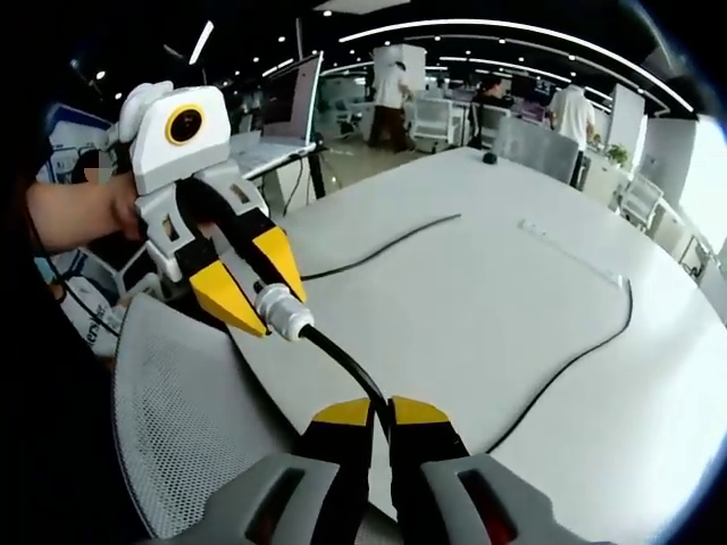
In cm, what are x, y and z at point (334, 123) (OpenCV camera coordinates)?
(-73.1, -296.8, 374.6)

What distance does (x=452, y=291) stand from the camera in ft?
1.146

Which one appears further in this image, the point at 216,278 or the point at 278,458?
the point at 216,278

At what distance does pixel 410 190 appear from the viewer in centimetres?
60.3

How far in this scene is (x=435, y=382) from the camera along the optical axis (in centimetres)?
25.4

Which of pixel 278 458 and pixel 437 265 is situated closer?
pixel 278 458

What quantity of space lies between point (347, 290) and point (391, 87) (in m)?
3.438

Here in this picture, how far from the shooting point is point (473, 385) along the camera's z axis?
24.5 cm

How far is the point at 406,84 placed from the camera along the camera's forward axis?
8.088ft

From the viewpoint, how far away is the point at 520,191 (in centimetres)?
61.7

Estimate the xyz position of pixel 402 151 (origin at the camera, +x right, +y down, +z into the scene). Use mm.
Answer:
(425, -1911, 3141)

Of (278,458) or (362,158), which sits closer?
(278,458)

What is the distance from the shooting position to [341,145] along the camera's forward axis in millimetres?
3651

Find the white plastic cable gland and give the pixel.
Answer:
(285, 310)

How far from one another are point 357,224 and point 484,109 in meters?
2.385

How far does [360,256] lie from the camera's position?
1.370ft

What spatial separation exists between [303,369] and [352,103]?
4.645 meters

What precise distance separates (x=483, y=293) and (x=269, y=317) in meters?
0.318
